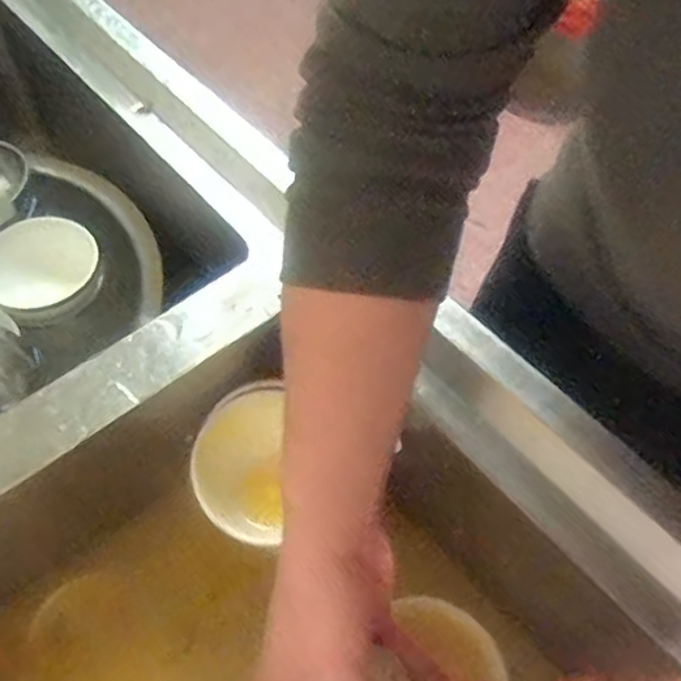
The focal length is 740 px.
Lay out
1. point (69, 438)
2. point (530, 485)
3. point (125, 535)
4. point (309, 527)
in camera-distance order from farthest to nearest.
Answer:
1. point (125, 535)
2. point (530, 485)
3. point (69, 438)
4. point (309, 527)

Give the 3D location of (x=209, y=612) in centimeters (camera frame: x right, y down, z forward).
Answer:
(-10.4, 21.4, 57.8)

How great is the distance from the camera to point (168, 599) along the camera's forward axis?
0.58m

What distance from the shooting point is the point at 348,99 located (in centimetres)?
37.7

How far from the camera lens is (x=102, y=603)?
0.56 meters

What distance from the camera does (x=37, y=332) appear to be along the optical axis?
2.059ft

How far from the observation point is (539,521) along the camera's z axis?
0.52m

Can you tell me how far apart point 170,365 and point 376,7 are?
263 mm

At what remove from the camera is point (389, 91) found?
0.38 meters

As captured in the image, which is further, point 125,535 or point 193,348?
point 125,535

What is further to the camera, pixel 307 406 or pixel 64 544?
pixel 64 544

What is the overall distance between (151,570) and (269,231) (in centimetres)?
28.8

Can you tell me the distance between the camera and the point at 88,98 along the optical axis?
88.6 cm

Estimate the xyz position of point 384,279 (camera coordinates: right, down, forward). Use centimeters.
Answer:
(2.2, -3.3, 39.9)

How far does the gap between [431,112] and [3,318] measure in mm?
429

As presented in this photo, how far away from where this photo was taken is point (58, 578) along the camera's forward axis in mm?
566

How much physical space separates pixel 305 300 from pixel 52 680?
1.150 ft

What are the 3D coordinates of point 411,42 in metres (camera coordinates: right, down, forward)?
(0.034, -0.148, 0.370)

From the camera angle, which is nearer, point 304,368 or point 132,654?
point 304,368

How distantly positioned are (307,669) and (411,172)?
0.26 metres

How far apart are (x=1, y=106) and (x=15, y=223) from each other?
0.24 meters

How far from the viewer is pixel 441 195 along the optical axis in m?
0.39

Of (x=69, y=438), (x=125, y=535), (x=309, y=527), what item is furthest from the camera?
(x=125, y=535)
